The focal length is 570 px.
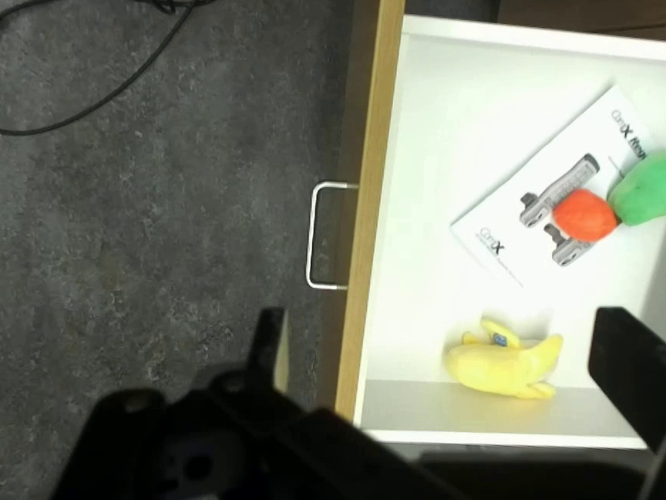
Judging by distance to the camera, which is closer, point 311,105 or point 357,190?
point 357,190

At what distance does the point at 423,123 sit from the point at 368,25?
0.128 m

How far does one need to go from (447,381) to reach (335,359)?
17.4 centimetres

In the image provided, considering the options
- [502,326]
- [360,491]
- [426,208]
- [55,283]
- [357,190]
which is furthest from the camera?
[55,283]

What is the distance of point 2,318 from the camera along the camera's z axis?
1327mm

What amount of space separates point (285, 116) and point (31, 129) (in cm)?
54.0

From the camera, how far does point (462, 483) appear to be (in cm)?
8.7

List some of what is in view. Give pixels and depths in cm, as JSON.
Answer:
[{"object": "drawer", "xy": [440, 114], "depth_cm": 54.6}, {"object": "yellow plush", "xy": [502, 364], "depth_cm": 58.8}, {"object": "printed sheet", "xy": [526, 222], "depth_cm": 58.9}]

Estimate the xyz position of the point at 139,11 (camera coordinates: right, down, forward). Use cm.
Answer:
(-39.1, -48.0, 114.0)

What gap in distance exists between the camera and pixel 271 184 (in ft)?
4.188

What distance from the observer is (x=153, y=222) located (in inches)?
50.41

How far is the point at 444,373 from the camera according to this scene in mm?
636

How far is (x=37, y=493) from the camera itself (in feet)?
4.913

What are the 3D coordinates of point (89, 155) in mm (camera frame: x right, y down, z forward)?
(-528, -205, 1224)

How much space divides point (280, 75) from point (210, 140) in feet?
0.676

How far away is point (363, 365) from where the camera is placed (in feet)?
1.691

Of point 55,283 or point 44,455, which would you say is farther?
point 44,455

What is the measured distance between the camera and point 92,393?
140.6cm
